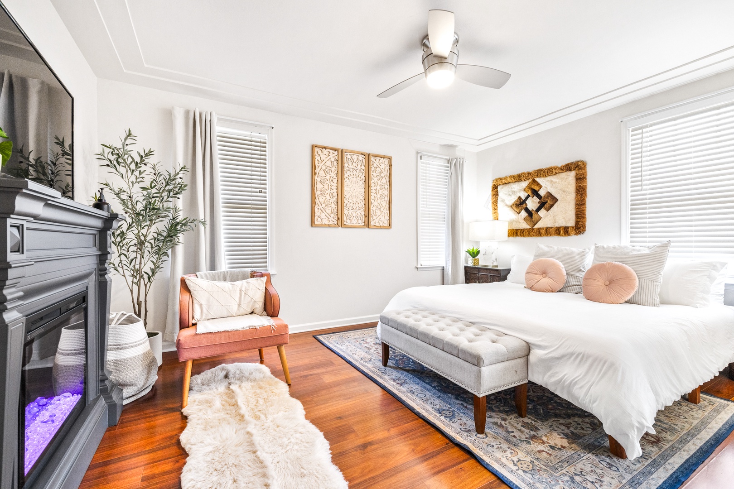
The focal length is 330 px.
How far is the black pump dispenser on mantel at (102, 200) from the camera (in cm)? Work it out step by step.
Edge pixels: (102, 188), (96, 208)
Actual span ≈ 12.8 cm
Apparent span = sqrt((102 - 96)^2 + (208 - 188)^2) = 21 px
Distance from the camera = focal length * actual span / apparent span = 330 * 12.8 / 21 = 201.1 cm
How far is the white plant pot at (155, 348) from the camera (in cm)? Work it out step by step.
Edge pixels: (158, 331), (159, 366)
Actual span ≈ 30.7 cm
Apparent span = sqrt((159 - 158)^2 + (366 - 331)^2) = 35 px
Distance from the camera = focal length * actual span / apparent span = 330 * 30.7 / 35 = 289.5 cm
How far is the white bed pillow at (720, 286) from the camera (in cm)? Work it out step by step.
Edge pixels: (726, 263), (722, 303)
Actual span ≈ 33.9 cm
Apparent span = sqrt((726 - 722)^2 + (303 - 263)^2) = 40 px
Distance from the camera = focal length * actual span / apparent span = 330 * 33.9 / 40 = 279.7 cm
